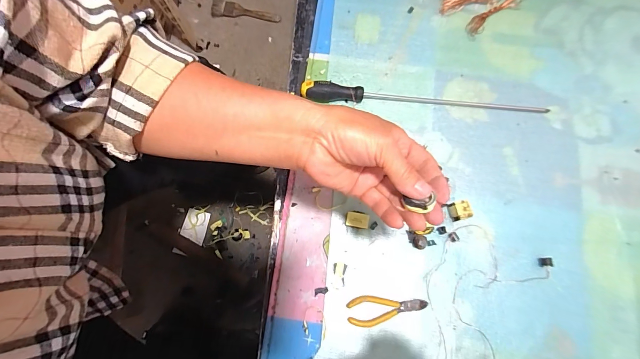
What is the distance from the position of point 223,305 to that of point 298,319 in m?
0.349

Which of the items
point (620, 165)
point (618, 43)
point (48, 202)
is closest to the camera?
point (48, 202)

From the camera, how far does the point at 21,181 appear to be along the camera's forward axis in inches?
8.02

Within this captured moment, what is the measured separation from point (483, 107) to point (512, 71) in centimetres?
8.8

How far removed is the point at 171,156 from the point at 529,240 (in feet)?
1.569

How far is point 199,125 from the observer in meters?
0.264

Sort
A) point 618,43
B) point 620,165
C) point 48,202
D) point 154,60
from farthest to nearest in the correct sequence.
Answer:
point 618,43
point 620,165
point 154,60
point 48,202

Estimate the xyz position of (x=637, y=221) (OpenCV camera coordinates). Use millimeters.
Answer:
(466, 62, 461)

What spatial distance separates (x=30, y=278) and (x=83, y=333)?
545mm

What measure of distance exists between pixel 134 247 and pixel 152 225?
58 mm

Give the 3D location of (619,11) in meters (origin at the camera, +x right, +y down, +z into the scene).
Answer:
(0.529, -0.297, 0.554)

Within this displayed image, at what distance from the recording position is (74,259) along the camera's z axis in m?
0.248

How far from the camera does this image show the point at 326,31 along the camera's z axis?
20.90 inches

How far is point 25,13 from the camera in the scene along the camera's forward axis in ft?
0.587

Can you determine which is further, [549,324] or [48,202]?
[549,324]

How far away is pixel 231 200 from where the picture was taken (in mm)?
751

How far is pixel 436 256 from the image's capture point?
0.442 m

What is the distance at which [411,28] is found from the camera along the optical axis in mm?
536

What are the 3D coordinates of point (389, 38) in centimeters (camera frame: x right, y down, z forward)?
(11.7, -23.7, 52.9)

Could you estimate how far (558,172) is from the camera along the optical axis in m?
0.476

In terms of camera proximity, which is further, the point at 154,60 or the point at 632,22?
the point at 632,22

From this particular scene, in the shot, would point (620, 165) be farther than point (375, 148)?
Yes

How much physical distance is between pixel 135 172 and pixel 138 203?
0.428 m
